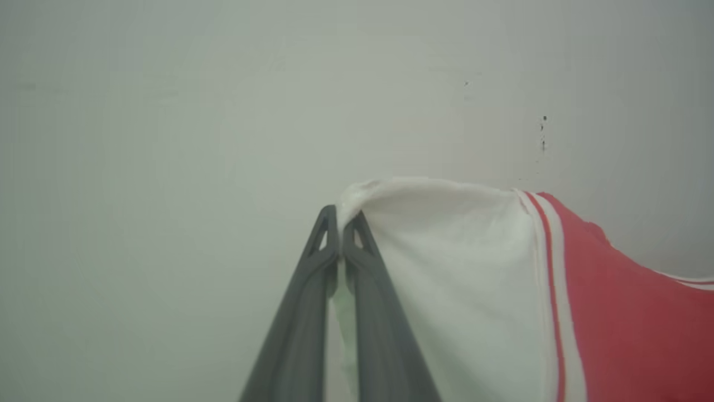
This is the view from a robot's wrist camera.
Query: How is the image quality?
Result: The image is hazy and somewhat soft, with low contrast.
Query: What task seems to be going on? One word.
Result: Grasping
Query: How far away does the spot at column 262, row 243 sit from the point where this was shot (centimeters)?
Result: 29.9cm
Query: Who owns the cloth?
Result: The photo can't show who owns the cloth.
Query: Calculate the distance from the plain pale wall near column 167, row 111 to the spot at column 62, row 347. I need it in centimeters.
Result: 31.4cm
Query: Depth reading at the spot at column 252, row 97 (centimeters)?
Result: 36.1cm
